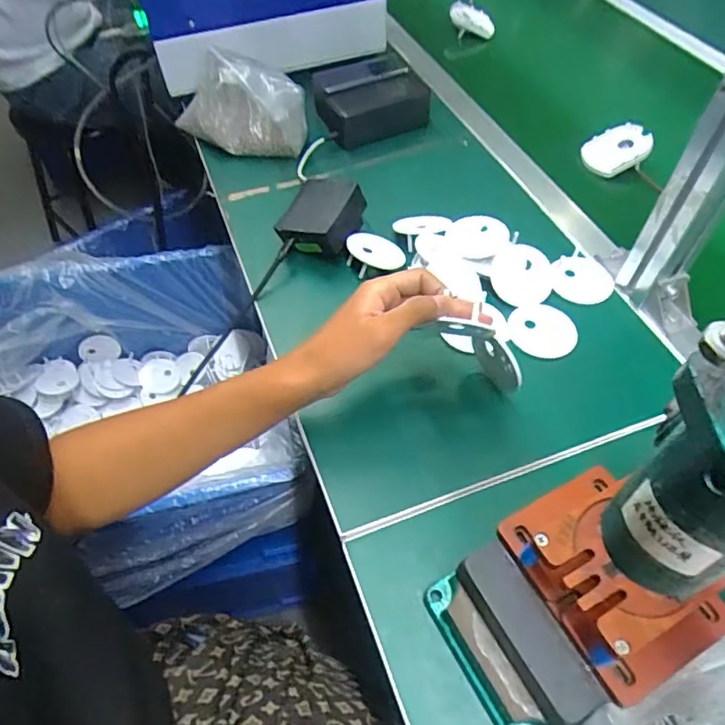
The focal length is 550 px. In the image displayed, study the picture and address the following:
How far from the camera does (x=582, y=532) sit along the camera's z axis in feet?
1.002

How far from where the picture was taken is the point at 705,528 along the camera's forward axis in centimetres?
17.6

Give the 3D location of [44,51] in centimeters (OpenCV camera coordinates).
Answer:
(-53.2, -52.0, 92.0)

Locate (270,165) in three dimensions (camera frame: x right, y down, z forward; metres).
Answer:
(-0.109, -0.235, 0.656)

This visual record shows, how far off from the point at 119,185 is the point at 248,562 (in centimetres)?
86.7

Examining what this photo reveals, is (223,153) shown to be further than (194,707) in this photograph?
Yes

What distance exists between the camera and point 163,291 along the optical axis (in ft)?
2.746

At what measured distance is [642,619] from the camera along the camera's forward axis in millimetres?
279

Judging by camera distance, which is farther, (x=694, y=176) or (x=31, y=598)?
(x=694, y=176)

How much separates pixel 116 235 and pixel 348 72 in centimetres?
71.8

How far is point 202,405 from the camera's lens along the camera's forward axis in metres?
0.416

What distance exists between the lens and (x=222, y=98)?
626mm

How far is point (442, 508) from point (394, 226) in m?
0.306

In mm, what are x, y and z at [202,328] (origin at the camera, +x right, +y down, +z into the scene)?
(-262, -56, 903)

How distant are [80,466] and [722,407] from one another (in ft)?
1.368

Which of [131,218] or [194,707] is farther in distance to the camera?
[131,218]

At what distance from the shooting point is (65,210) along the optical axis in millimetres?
1381

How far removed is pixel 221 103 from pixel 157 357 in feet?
1.496

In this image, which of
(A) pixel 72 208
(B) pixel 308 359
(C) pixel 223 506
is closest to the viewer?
(B) pixel 308 359

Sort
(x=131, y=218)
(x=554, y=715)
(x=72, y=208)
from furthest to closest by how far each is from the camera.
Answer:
(x=72, y=208)
(x=131, y=218)
(x=554, y=715)

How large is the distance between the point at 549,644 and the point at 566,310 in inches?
12.40

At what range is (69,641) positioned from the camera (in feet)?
1.113

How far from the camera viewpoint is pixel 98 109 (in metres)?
0.996
